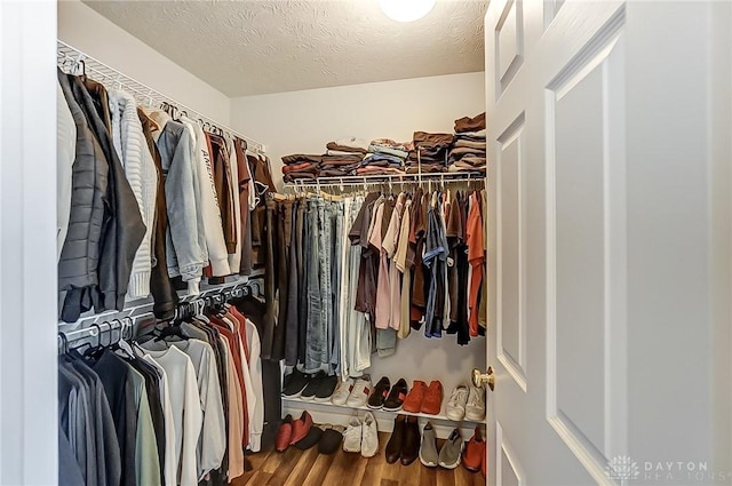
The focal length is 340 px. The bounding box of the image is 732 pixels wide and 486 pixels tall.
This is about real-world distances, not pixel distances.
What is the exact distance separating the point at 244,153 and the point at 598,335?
1764 millimetres

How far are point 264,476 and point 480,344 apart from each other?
1471mm

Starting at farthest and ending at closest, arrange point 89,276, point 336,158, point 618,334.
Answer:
point 336,158 > point 89,276 > point 618,334

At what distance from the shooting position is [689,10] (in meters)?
0.32

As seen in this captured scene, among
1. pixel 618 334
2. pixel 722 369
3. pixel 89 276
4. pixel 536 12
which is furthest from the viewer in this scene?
pixel 89 276

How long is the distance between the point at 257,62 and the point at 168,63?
1.69 ft

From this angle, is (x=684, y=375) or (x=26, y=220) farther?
(x=26, y=220)

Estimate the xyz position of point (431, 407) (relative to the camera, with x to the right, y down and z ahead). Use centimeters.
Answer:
(40, 100, 208)

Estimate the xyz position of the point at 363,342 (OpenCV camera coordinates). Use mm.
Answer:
(-17, 586, 2025)

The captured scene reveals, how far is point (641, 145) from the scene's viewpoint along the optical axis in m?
0.37

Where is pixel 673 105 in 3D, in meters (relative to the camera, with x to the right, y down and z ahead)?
(0.30, -0.13, 0.33)

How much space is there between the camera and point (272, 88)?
8.13 ft

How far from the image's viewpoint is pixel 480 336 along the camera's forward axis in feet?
6.81

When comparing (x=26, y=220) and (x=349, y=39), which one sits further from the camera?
(x=349, y=39)

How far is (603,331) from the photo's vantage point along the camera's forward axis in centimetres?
45

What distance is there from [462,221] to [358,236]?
57 centimetres

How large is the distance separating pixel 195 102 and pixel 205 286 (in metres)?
1.26

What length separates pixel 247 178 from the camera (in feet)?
5.85

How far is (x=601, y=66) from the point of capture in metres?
0.45

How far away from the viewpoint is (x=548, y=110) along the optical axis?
0.59 m

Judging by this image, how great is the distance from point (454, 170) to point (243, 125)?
1.68 m

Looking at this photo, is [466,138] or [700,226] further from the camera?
[466,138]

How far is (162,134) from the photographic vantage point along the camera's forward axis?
4.58ft
